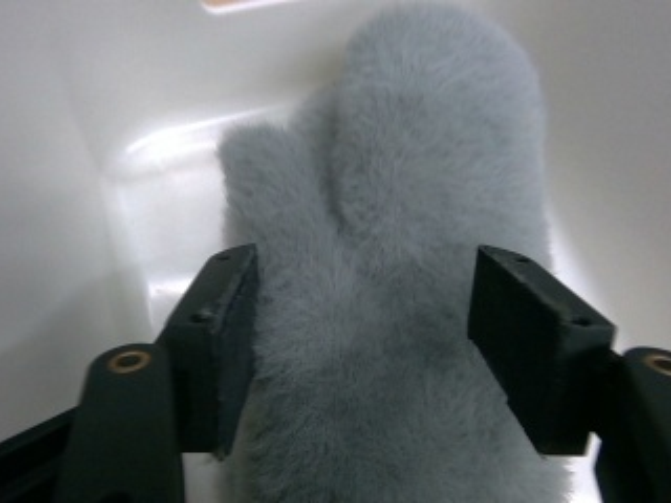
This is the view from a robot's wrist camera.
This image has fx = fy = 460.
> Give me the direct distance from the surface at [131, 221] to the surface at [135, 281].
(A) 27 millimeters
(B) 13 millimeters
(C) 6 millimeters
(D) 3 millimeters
A
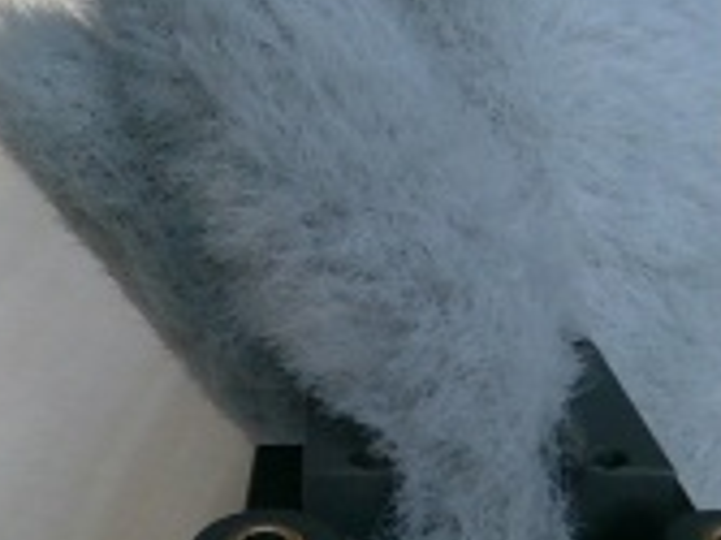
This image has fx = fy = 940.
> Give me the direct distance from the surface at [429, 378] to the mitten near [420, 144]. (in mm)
24 millimeters
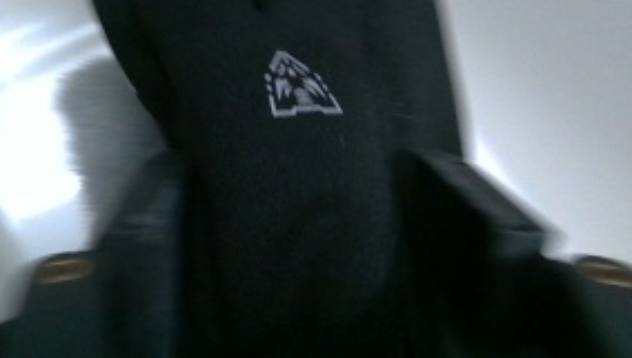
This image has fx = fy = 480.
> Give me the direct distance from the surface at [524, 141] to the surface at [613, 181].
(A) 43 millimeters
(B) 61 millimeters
A
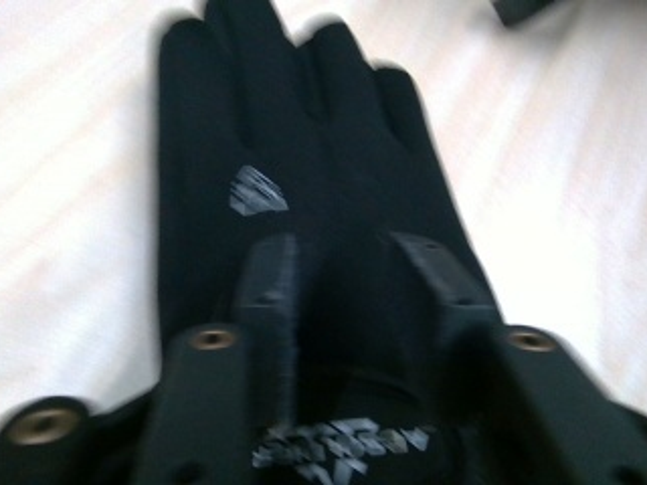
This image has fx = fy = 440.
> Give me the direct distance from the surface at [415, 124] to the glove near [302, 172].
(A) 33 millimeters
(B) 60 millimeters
B
